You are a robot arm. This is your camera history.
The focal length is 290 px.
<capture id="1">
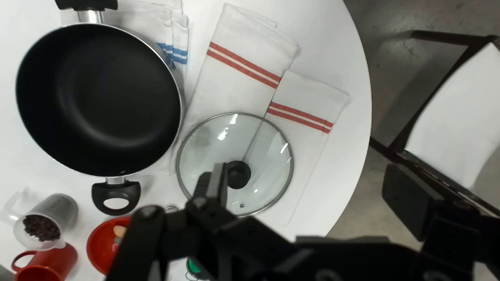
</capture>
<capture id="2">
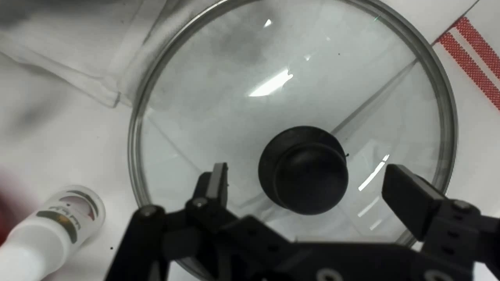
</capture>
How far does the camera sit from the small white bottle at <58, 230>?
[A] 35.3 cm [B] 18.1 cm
B
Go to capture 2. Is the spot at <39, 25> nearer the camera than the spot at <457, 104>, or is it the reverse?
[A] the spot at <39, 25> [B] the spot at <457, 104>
A
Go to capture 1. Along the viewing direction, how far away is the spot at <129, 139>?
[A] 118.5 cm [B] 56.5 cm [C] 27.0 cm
B
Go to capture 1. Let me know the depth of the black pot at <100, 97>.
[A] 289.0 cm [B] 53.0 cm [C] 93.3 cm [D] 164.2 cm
B
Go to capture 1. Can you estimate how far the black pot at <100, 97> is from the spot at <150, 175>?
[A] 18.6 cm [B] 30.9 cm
A
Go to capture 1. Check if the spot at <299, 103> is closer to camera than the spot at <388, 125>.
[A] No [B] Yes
B
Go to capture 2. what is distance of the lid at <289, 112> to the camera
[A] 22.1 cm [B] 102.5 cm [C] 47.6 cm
A
